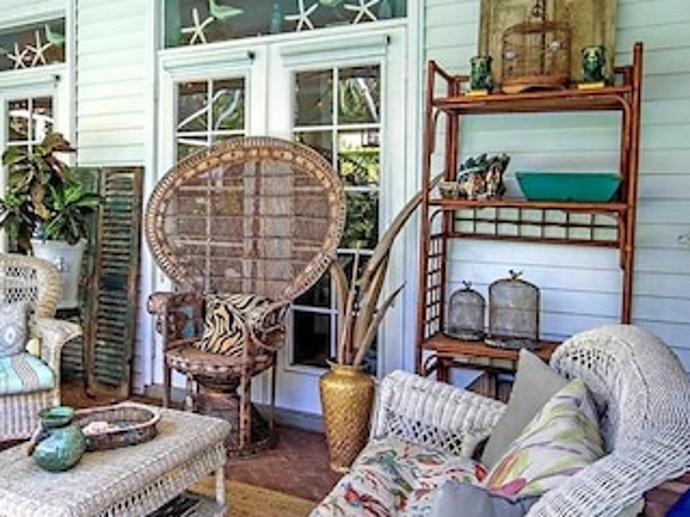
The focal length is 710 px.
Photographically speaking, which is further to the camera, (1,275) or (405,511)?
(1,275)

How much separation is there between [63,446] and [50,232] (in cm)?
247

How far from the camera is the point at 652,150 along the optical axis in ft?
11.3

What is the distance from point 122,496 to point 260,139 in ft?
7.66

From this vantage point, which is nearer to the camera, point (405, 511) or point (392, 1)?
point (405, 511)

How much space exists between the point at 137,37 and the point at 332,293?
209cm

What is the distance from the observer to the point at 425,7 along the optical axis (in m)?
3.77

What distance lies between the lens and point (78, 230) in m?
4.20

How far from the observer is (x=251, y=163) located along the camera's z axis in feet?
12.7

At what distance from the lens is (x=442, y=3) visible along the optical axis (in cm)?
375

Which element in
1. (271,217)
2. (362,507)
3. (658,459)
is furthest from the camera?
(271,217)

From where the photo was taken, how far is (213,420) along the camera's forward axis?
2523 mm

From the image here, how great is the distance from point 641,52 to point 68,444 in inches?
103

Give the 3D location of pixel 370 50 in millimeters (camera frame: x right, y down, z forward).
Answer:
(123, -1131, 3947)

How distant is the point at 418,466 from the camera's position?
7.38ft

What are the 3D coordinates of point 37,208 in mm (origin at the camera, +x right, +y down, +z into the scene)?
(-1872, -303, 4108)

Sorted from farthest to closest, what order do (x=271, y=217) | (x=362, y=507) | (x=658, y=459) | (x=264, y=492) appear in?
(x=271, y=217) → (x=264, y=492) → (x=362, y=507) → (x=658, y=459)

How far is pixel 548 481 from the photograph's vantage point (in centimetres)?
142

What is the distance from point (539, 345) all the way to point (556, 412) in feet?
5.64

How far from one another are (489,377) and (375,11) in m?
2.04

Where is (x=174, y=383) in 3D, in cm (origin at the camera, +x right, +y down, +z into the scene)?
(-109, 80, 445)

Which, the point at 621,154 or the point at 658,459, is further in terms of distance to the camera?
the point at 621,154

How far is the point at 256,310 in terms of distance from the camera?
3.60 m
